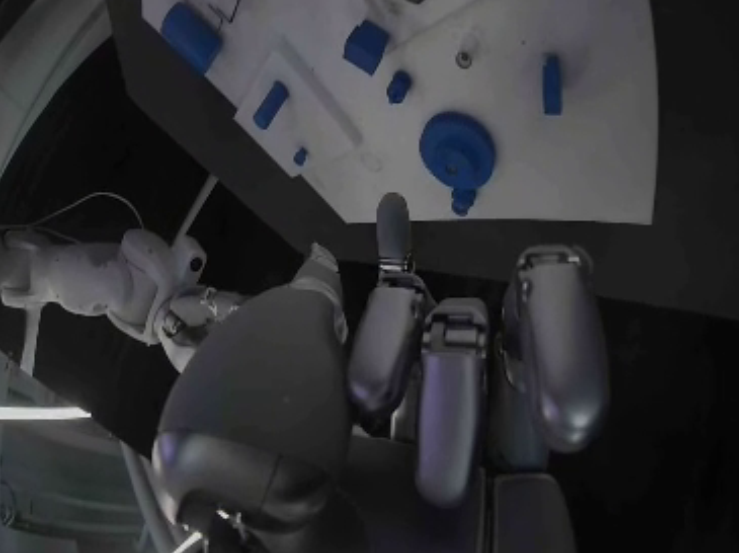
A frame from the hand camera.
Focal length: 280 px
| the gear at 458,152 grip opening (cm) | 6 |
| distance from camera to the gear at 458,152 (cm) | 19 |
